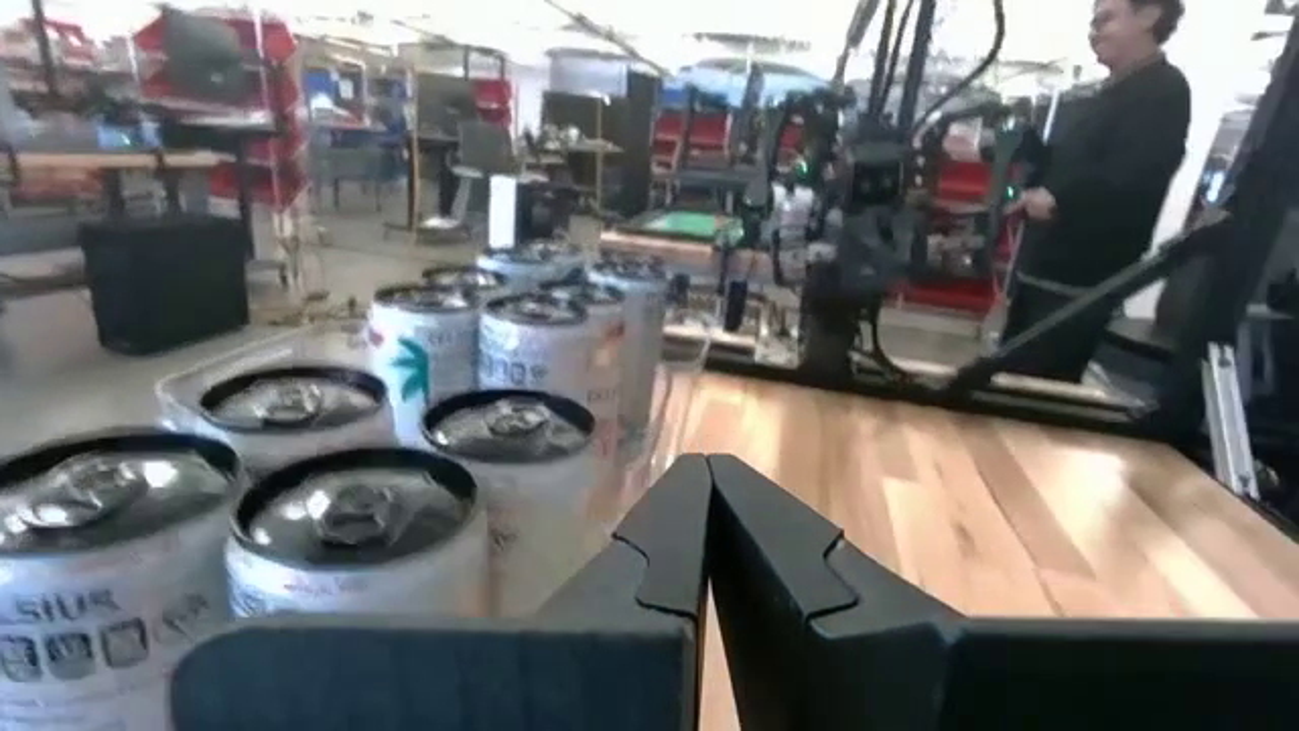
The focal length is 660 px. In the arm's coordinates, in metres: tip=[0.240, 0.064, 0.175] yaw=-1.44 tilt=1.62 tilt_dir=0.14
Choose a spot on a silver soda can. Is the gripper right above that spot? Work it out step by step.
Silver soda can: pixel (295, 413)
Spot straight below the gripper: below the picture
Gap right in the picture ≈ -0.119 m
Gap up in the picture ≈ 0.089 m
Picture right, in the arm's axes = (cos(yaw), sin(yaw)) = (cos(-1.44), sin(-1.44)) = (0.130, -0.991)
Picture up, in the arm's axes = (-sin(yaw), cos(yaw)) = (0.991, 0.130)
Move = gap right × picture right + gap up × picture up = -0.119 × (0.130, -0.991) + 0.089 × (0.991, 0.130) = (0.073, 0.129) m
New position = tip + move = (0.240, 0.064) + (0.073, 0.129) = (0.313, 0.193) m
Length of the move = √(0.073² + 0.129²) = 0.148 m
Lined up (within 0.02 m)? 0.148 ≥ 0.02, so no
